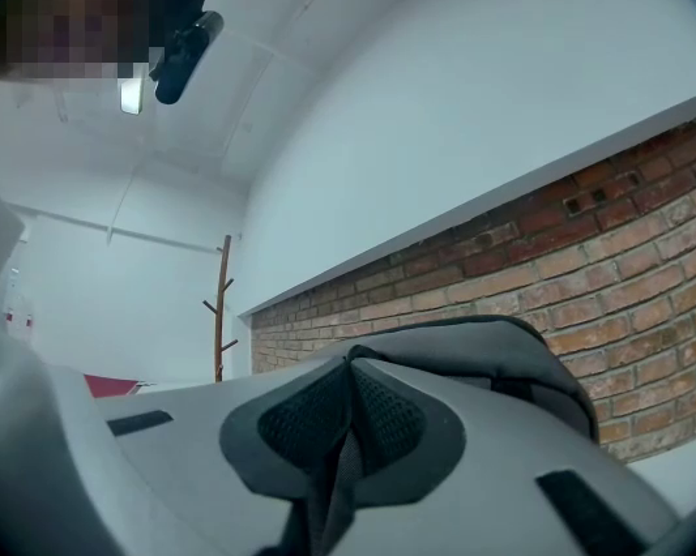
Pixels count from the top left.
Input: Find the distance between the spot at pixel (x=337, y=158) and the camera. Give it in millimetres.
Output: 813 millimetres
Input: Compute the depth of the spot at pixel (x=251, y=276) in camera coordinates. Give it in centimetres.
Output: 157.3 centimetres
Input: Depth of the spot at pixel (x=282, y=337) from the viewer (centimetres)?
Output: 131.6 centimetres
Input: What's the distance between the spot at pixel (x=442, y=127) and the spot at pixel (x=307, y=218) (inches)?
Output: 27.6 inches
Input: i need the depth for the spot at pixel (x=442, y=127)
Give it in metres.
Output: 0.435 metres
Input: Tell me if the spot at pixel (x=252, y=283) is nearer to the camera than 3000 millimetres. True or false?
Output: True
